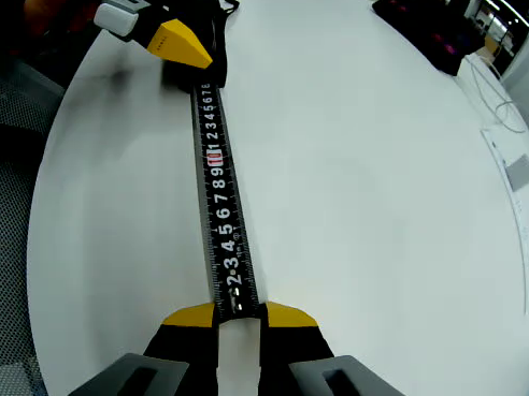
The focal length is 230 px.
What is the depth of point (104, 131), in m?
0.190
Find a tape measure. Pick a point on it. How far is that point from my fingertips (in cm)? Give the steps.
Where the fingertips would meet: pixel (247, 295), depth: about 12.5 cm
Tape measure: pixel (227, 247), depth: about 11.9 cm
Forward = object depth - fingertip depth = 11.9 - 12.5 = -0.6 cm
Right of the fingertips: about -1.1 cm
Down from the fingertips: about -3.2 cm
Distance = sqrt(forward^2 + right^2 + down^2) = sqrt((-0.6)^2 + (-1.1)^2 + (-3.2)^2) = 3.4 cm
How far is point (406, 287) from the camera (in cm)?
12.4
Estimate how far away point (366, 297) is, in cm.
12.4
